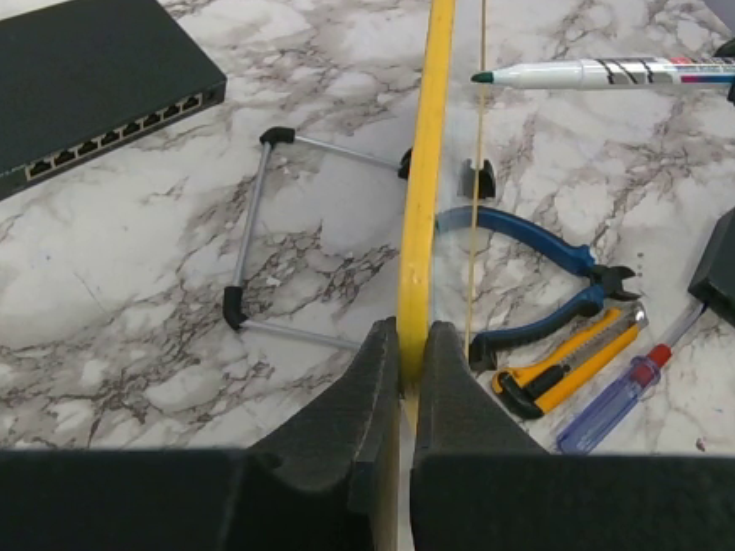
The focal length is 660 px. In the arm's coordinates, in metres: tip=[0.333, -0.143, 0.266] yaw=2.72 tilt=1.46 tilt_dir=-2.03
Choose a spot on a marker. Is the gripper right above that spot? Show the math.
Marker: pixel (594, 73)
Where the gripper would land: (417, 337)
Gap right in the image ~ 0.052 m
Gap up in the image ~ 0.094 m
Image right, in the arm's axes = (cos(yaw), sin(yaw)) = (cos(2.72), sin(2.72)) = (-0.912, 0.409)
Image up, in the arm's axes = (-sin(yaw), cos(yaw)) = (-0.409, -0.912)
Move = gap right * image right + gap up * image up = 0.052 * (-0.912, 0.409) + 0.094 * (-0.409, -0.912) = (-0.086, -0.064) m
New position = tip + move = (0.333, -0.143) + (-0.086, -0.064) = (0.247, -0.207) m
Distance to move = sqrt((-0.086)**2 + (-0.064)**2) = 0.107 m
Lined up (within 0.02 m)? 0.107 >= 0.02, so no
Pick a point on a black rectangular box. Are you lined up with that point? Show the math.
Black rectangular box: pixel (34, 93)
Where the gripper would land: (417, 337)
Gap right in the image ~ -0.179 m
Gap up in the image ~ 0.231 m
Image right, in the arm's axes = (cos(yaw), sin(yaw)) = (cos(2.72), sin(2.72)) = (-0.912, 0.409)
Image up, in the arm's axes = (-sin(yaw), cos(yaw)) = (-0.409, -0.912)
Move = gap right * image right + gap up * image up = -0.179 * (-0.912, 0.409) + 0.231 * (-0.409, -0.912) = (0.069, -0.284) m
New position = tip + move = (0.333, -0.143) + (0.069, -0.284) = (0.402, -0.427) m
Distance to move = sqrt(0.069**2 + (-0.284)**2) = 0.292 m
Lined up (within 0.02 m)? 0.292 >= 0.02, so no
